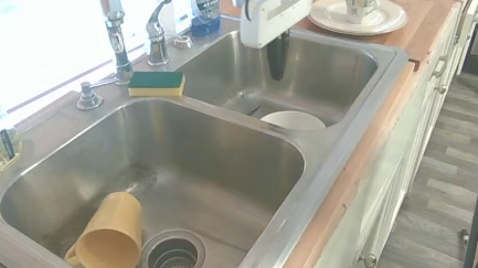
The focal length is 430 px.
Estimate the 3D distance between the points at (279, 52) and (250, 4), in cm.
13.8
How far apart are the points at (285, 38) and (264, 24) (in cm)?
10.1
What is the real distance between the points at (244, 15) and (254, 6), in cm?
2.4
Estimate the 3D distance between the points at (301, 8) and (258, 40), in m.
0.151
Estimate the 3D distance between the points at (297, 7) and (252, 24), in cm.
13.6
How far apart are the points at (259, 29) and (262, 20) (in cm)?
1.4
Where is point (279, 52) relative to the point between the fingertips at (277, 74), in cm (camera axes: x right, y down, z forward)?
0.0, -3.7, -4.2
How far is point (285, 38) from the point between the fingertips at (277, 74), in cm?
7.5
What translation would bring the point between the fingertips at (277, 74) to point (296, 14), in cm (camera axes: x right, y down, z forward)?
3.0, -10.5, -4.1
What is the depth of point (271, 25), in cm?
71.6
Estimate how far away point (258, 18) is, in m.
0.679
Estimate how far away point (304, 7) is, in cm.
80.3
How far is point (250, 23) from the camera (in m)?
0.687
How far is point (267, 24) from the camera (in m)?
0.706
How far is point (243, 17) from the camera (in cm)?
69.1
